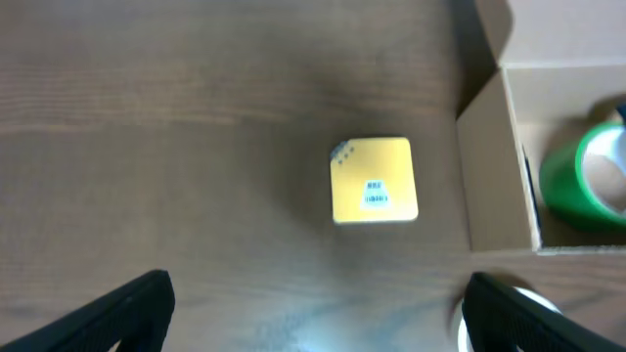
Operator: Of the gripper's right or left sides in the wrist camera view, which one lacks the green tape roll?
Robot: left
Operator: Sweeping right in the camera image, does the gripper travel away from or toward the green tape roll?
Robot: toward
